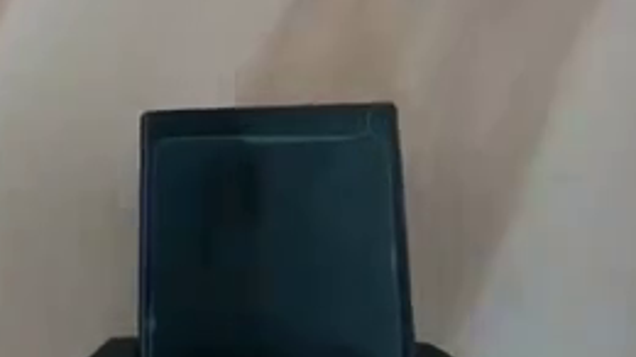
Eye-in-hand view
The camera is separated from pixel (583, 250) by 13 centimeters.
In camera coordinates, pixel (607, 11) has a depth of 14 centimeters.
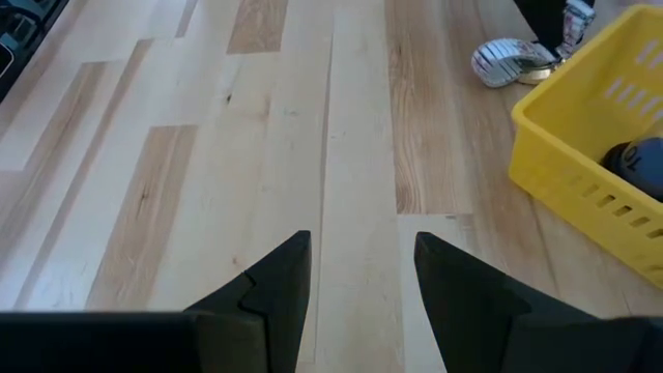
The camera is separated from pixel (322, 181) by 21 centimeters.
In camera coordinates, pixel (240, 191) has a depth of 22 centimeters.
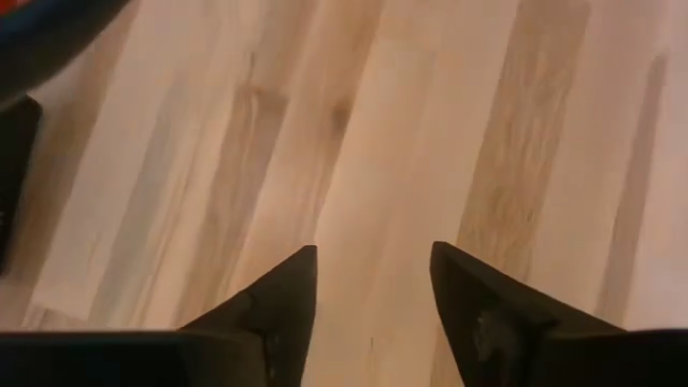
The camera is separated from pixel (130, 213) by 24 centimeters.
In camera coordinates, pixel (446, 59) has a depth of 23 centimeters.
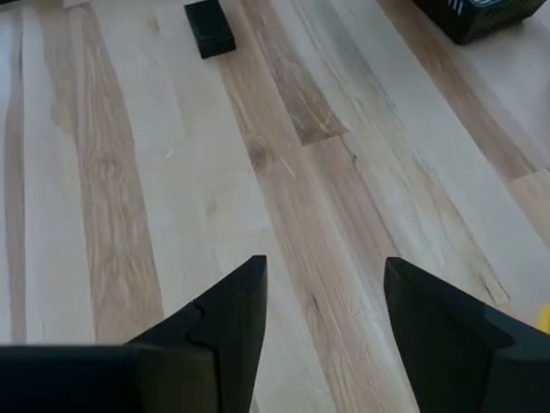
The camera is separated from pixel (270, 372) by 23 centimeters.
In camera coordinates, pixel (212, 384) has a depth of 6 centimeters.
